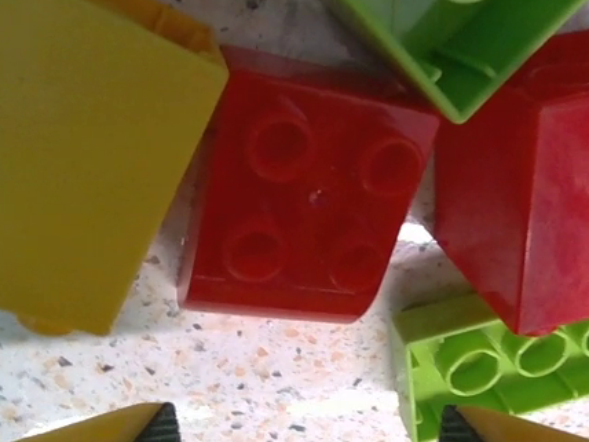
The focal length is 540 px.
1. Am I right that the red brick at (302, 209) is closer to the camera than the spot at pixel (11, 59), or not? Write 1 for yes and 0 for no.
0
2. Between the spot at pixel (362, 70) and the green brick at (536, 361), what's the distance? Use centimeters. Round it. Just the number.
8
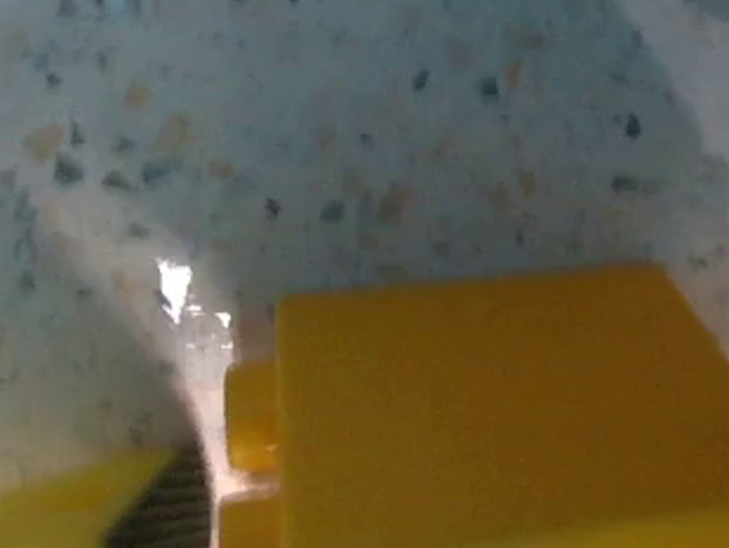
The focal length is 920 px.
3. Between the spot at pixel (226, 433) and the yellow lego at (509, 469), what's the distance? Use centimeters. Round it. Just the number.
3
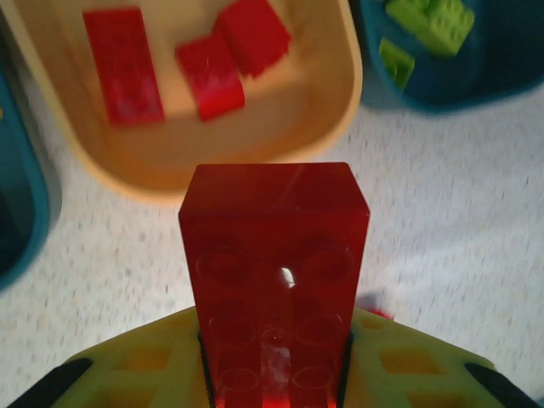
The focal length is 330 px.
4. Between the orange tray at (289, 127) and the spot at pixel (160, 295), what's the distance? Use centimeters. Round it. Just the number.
15
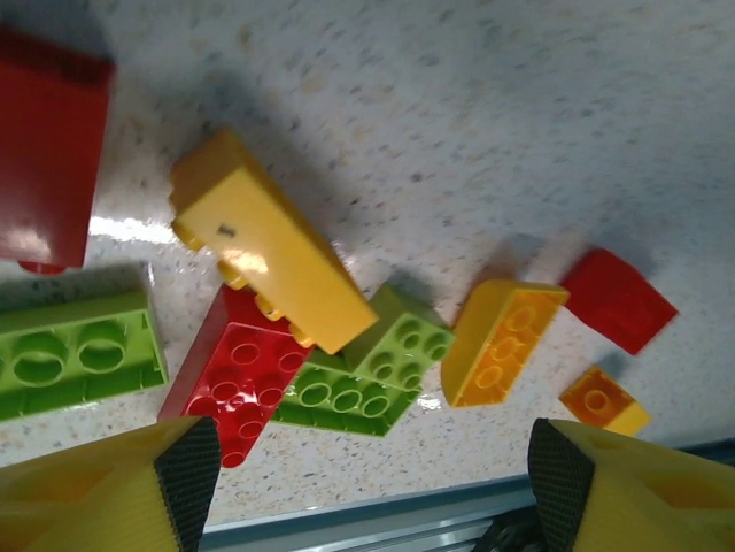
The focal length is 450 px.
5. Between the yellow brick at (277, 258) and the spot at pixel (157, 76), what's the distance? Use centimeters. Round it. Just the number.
5
